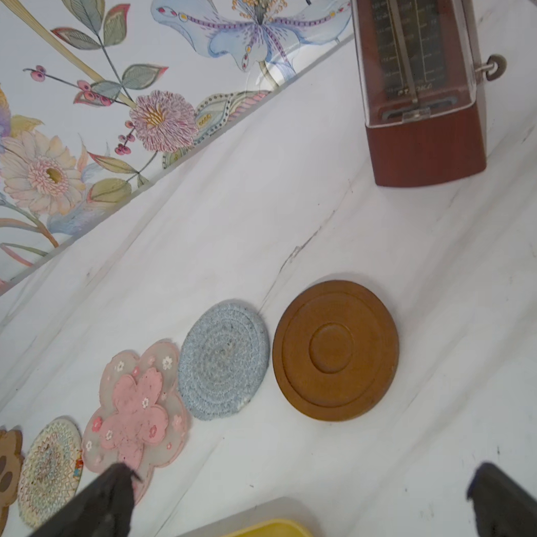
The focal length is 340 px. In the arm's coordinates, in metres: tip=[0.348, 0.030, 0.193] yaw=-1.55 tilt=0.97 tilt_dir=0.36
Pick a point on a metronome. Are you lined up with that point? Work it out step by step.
Metronome: pixel (425, 134)
Where the gripper would land if it went straight down: (408, 464)
Offset right in the picture ≈ 0.052 m
Offset up in the picture ≈ 0.213 m
Picture right, in the arm's axes = (cos(yaw), sin(yaw)) = (cos(-1.55), sin(-1.55)) = (0.021, -1.000)
Picture up, in the arm's axes = (-sin(yaw), cos(yaw)) = (1.000, 0.021)
Move = offset right × picture right + offset up × picture up = 0.052 × (0.021, -1.000) + 0.213 × (1.000, 0.021) = (0.214, -0.048) m
New position = tip + move = (0.348, 0.030) + (0.214, -0.048) = (0.562, -0.018) m
Length of the move = √(0.214² + (-0.048)²) = 0.219 m
Lined up (within 0.02 m)? 0.219 ≥ 0.02, so no
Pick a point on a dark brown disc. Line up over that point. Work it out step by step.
Dark brown disc: pixel (334, 349)
Where the gripper would land if it went straight down: (408, 464)
Offset right in the picture ≈ -0.047 m
Offset up in the picture ≈ 0.081 m
Picture right, in the arm's axes = (cos(yaw), sin(yaw)) = (cos(-1.55), sin(-1.55)) = (0.021, -1.000)
Picture up, in the arm's axes = (-sin(yaw), cos(yaw)) = (1.000, 0.021)
Move = offset right × picture right + offset up × picture up = -0.047 × (0.021, -1.000) + 0.081 × (1.000, 0.021) = (0.080, 0.049) m
New position = tip + move = (0.348, 0.030) + (0.080, 0.049) = (0.428, 0.079) m
Length of the move = √(0.080² + 0.049²) = 0.094 m
Lined up already (within 0.02 m)? 0.094 ≥ 0.02, so no
